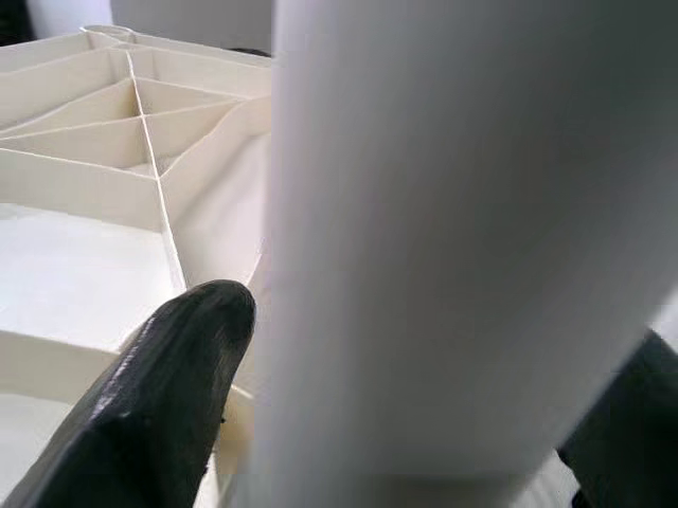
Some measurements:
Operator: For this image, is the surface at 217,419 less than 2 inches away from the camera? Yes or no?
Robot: no
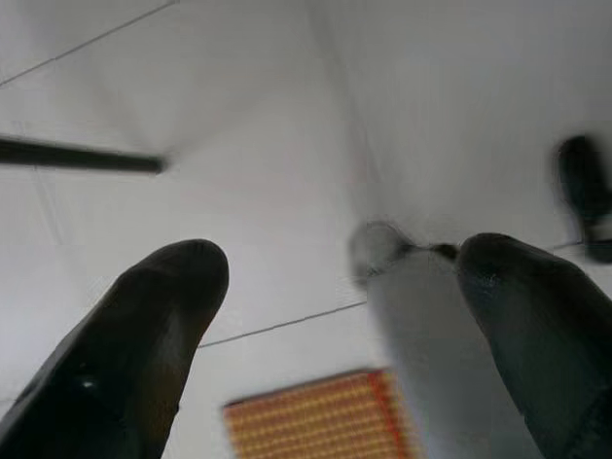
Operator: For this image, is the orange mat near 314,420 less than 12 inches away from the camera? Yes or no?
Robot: no
